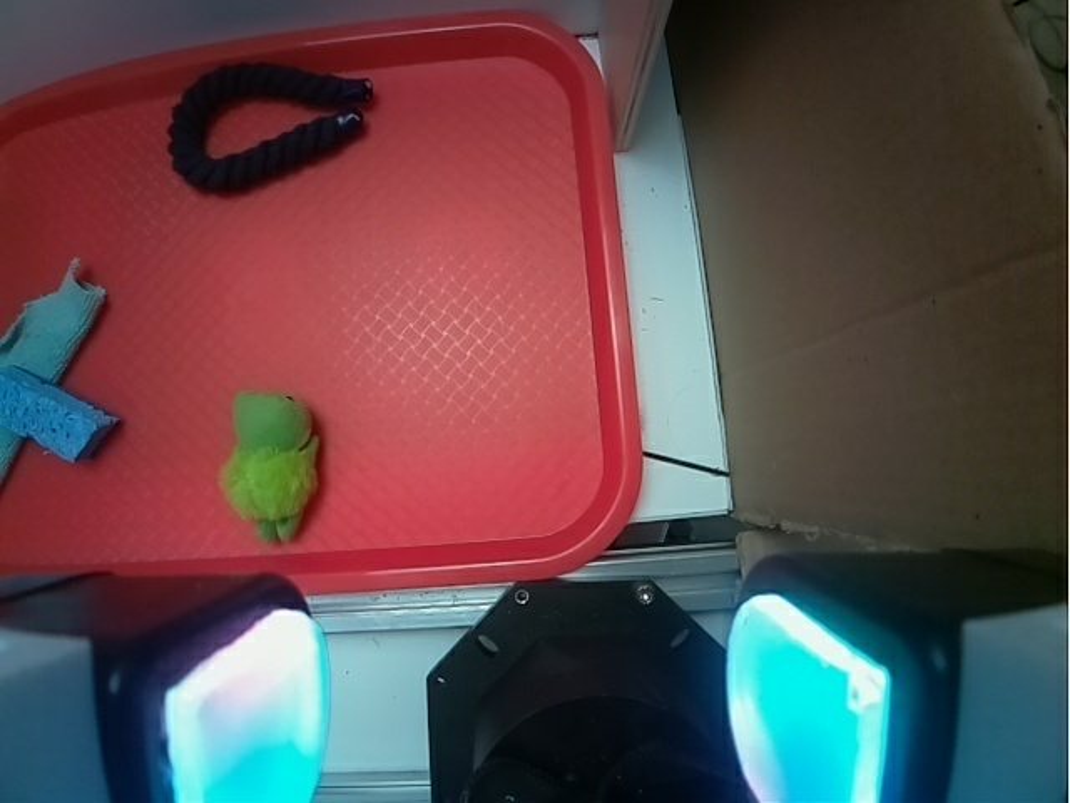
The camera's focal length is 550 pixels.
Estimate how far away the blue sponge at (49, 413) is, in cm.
29.3
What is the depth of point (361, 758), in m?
0.276
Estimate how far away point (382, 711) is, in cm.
27.8
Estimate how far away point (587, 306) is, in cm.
29.3
